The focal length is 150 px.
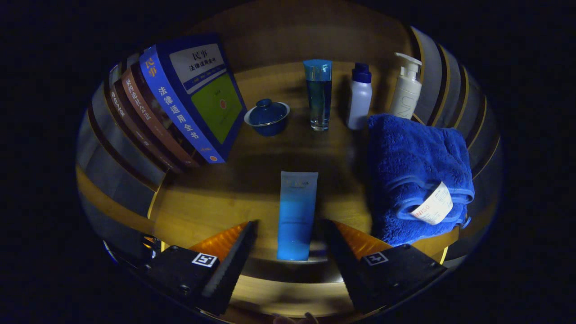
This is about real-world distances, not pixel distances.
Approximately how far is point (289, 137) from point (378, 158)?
0.151 metres

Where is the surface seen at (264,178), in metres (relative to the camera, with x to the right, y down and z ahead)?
(-0.035, 0.016, 0.196)

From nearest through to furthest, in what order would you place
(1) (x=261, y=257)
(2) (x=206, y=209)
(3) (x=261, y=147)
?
(1) (x=261, y=257)
(2) (x=206, y=209)
(3) (x=261, y=147)

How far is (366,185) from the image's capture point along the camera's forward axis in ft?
0.545

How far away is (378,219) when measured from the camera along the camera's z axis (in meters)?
0.125

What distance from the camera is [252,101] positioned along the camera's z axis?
29.6cm

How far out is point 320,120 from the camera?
215 millimetres

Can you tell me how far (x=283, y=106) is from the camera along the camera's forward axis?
225 mm

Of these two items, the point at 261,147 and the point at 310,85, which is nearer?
the point at 310,85

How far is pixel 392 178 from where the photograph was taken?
0.099 metres

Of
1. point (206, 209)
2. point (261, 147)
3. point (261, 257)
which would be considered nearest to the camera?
point (261, 257)

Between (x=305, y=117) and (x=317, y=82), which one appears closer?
(x=317, y=82)

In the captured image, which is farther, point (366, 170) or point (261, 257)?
point (366, 170)

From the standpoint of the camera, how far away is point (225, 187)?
196mm

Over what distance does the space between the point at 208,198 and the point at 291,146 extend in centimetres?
15.4

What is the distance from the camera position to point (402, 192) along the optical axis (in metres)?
0.088

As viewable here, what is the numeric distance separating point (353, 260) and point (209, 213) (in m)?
0.186

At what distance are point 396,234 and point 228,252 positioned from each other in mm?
140

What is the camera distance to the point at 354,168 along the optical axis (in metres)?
0.183

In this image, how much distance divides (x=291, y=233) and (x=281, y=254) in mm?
30

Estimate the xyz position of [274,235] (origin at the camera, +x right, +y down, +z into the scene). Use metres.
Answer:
(-0.018, 0.086, 0.148)

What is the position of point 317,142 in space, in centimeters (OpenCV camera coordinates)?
(4.1, -4.4, 22.0)

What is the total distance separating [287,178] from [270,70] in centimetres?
24.2
